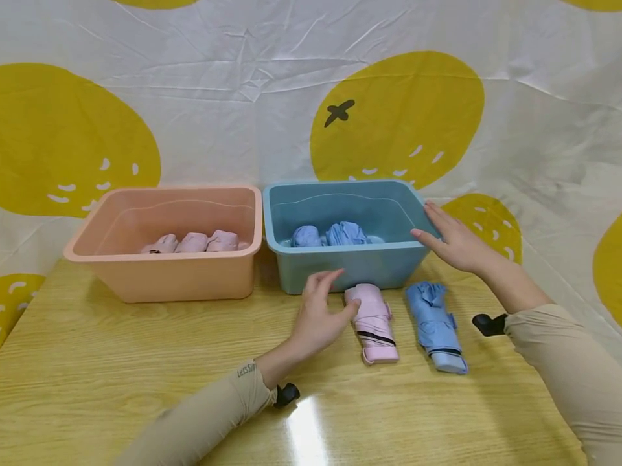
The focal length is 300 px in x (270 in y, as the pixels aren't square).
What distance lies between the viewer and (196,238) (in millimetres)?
662

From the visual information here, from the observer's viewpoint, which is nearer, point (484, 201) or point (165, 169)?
point (165, 169)

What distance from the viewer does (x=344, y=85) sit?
51.0 cm

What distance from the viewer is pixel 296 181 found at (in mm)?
655

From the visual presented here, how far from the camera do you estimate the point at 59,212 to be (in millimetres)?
589

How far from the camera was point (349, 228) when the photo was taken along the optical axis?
0.695 metres

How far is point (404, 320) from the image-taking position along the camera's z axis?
605 mm

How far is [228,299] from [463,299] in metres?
0.486

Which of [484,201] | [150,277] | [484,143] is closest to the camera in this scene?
[150,277]

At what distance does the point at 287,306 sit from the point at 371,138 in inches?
15.98

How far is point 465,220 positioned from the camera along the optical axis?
0.819 metres

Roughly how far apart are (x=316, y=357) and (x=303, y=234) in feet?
0.969

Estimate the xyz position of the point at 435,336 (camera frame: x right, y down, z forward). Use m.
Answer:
(0.209, 0.196, 0.534)

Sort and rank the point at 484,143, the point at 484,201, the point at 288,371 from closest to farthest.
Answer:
the point at 288,371, the point at 484,143, the point at 484,201

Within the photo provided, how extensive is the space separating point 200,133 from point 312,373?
510 mm

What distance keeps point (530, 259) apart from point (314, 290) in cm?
47.4

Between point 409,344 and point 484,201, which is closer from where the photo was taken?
point 409,344

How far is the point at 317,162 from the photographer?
0.629 m

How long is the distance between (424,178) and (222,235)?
47.3cm

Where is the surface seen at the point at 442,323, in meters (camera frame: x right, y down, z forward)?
(0.228, 0.176, 0.552)

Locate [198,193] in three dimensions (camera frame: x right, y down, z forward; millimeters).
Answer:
(-251, -97, 647)

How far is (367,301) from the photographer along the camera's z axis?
1.930 feet

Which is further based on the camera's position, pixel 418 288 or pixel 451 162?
pixel 451 162
